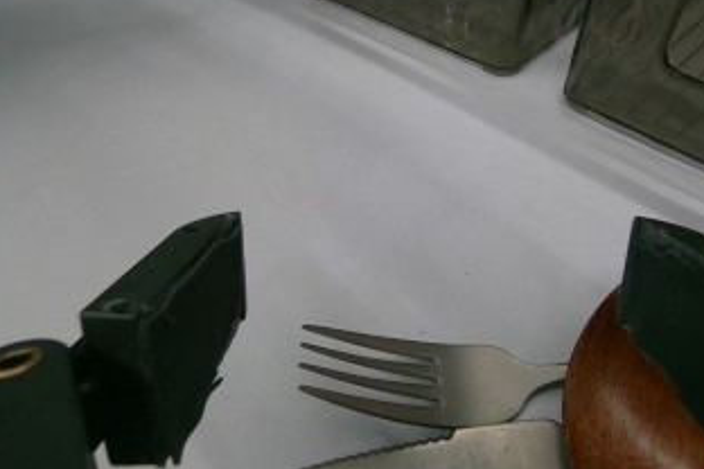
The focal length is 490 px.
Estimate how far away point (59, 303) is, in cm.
16.3
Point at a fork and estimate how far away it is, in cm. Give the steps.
Pixel: (474, 386)
Endpoints: (425, 424), (435, 343)
Size in the image = √((435 - 425)² + (424 - 343)²) = 82 px
Real size ≈ 2.2 cm
Depth = focal length · real size / size in the image = 490 · 2.2 / 82 = 13.1 cm
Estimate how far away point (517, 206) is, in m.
0.177
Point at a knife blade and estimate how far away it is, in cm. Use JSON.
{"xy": [517, 447], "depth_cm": 12.2}
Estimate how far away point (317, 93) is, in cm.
23.2
